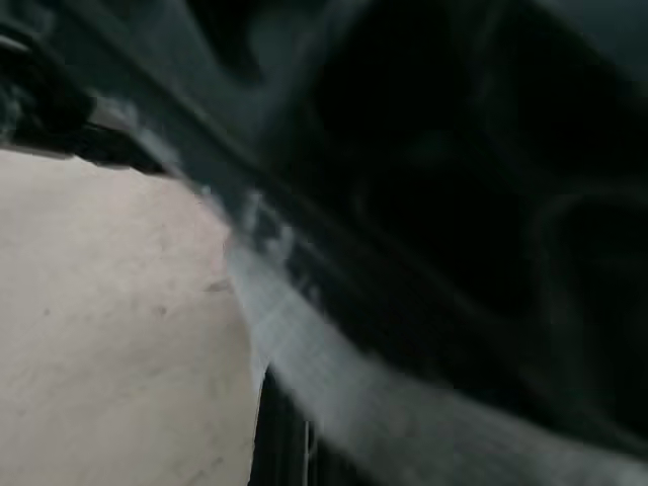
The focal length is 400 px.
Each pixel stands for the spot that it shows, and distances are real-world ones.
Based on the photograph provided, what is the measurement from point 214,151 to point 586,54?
48 mm

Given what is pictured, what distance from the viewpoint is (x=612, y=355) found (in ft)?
0.188

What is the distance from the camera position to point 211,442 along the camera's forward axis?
82 mm

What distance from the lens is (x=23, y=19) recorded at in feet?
0.156

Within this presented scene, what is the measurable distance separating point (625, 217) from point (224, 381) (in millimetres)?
82

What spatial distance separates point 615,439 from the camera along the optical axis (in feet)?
0.188

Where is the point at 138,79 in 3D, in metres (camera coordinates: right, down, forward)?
(-0.025, -0.022, 0.053)

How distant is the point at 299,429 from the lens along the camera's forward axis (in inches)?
2.37

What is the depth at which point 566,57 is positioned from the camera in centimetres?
5.0

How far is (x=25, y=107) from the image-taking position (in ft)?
0.170

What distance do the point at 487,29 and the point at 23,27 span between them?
5.8 cm

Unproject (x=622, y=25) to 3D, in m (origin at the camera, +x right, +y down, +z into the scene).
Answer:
(0.036, -0.026, 0.047)

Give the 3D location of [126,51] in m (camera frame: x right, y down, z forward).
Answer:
(-0.026, -0.025, 0.052)

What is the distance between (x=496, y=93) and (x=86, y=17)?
54 millimetres

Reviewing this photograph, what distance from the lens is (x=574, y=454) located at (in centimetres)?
5.6

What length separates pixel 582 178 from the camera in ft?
0.201

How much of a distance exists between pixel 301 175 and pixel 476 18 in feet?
0.098
